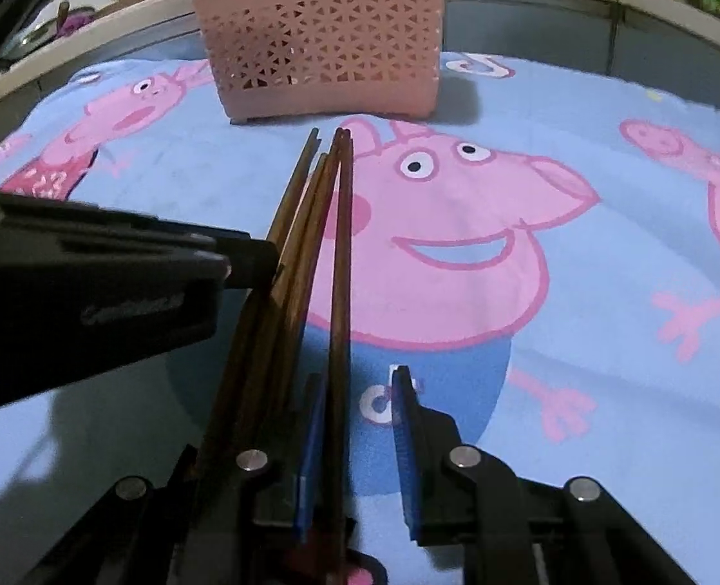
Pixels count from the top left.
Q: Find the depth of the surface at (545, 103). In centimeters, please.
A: 26.3 centimeters
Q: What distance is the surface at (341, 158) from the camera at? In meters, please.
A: 0.210 meters
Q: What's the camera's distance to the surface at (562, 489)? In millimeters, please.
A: 67 millimeters
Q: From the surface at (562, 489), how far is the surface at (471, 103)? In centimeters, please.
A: 26.5 centimeters
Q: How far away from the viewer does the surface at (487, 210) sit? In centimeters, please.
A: 17.8 centimeters
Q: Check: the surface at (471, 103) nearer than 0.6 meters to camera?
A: yes
